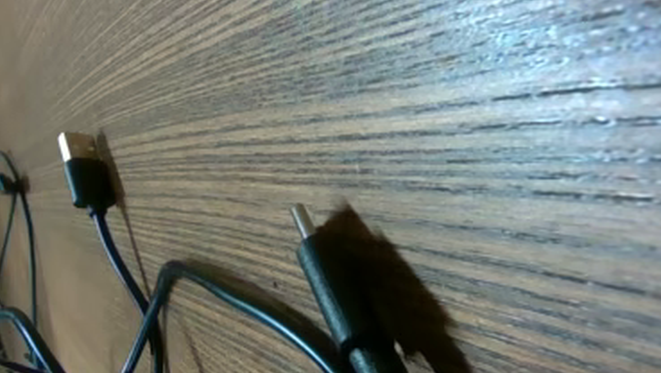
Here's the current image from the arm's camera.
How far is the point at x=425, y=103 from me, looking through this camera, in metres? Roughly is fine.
0.07 m
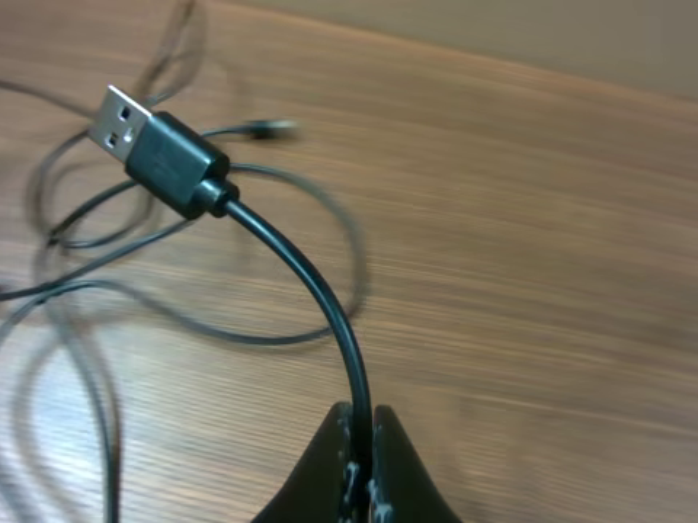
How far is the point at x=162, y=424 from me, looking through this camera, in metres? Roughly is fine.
0.21 m
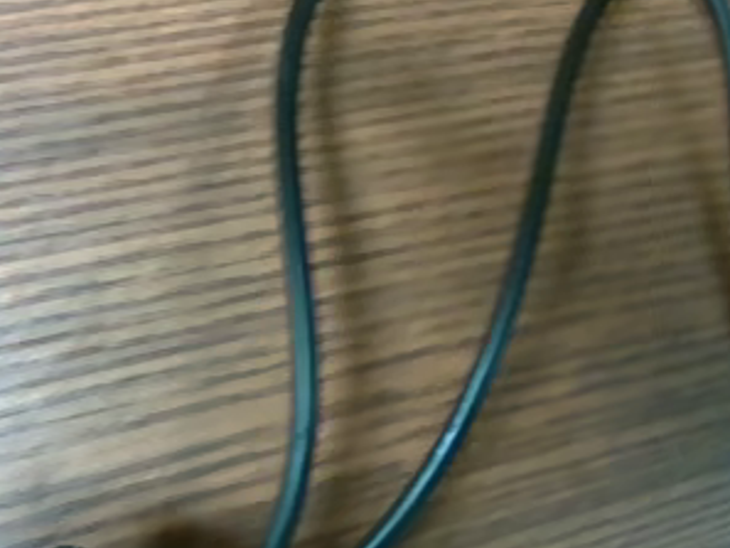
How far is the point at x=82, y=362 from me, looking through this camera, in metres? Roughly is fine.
0.11 m
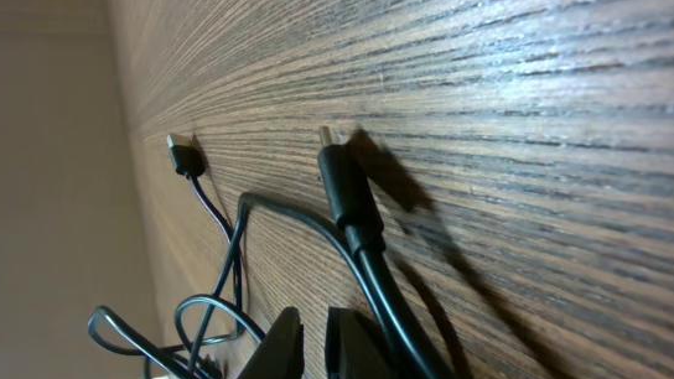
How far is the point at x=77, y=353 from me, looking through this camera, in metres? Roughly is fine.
0.60 m
